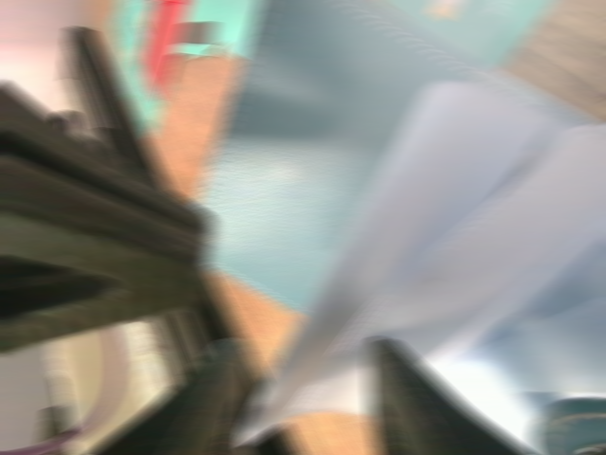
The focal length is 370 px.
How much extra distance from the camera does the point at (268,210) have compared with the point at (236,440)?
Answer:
Around 4 cm.
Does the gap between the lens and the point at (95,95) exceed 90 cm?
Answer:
No.
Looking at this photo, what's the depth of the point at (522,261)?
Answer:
Around 8 cm.
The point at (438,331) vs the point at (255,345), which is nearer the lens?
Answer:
The point at (438,331).
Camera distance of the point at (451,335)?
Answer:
Around 9 cm.
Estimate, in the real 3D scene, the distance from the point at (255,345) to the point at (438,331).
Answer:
Around 13 cm.
